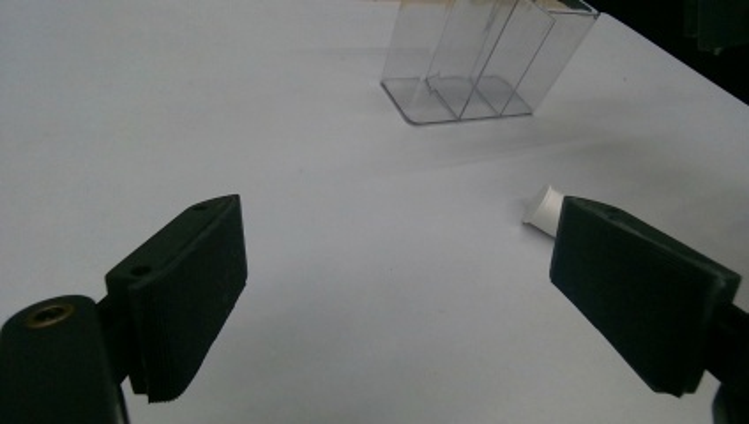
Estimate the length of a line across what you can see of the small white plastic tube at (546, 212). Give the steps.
Actual span ≈ 2.4 cm
Edges: (539, 227), (557, 191)
Apparent span = √((557 - 539)² + (227 - 191)²) = 40 px
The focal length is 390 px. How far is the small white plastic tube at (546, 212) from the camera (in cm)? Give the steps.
Distance = focal length · actual span / apparent span = 390 · 2.4 / 40 = 23.4 cm
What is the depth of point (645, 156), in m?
0.331
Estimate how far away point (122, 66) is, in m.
0.251
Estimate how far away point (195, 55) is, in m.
0.277
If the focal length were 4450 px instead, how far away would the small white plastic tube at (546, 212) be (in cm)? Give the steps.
Distance = focal length · actual span / apparent span = 4450 · 2.4 / 40 = 267.0 cm
